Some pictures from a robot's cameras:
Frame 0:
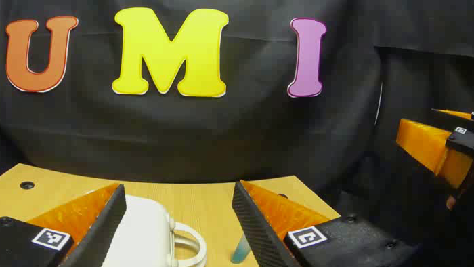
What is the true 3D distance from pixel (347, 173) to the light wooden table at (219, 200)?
59.4 cm

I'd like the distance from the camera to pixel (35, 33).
38.5 cm

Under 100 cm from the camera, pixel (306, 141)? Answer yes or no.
yes

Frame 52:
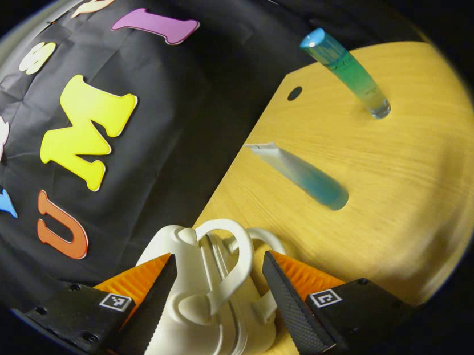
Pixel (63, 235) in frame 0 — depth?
5.9 cm

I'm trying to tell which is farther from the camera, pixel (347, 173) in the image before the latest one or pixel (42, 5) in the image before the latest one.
pixel (347, 173) in the image before the latest one

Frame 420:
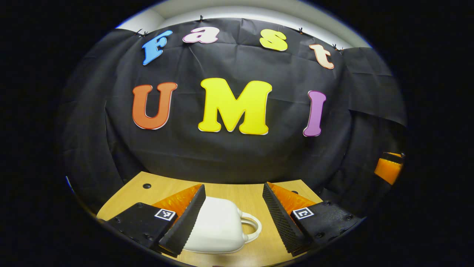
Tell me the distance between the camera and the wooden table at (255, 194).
53.9 cm

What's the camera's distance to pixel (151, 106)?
49.9 cm

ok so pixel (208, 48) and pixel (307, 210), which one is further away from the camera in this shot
pixel (208, 48)

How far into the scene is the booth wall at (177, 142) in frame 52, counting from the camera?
47.6 cm

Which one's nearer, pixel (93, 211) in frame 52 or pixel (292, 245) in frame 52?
pixel (292, 245) in frame 52

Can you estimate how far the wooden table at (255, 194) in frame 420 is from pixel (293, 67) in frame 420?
80.8 cm

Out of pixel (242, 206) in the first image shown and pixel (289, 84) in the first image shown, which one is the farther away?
pixel (289, 84) in the first image shown

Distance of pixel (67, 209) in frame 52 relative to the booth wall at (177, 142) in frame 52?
48.1 cm

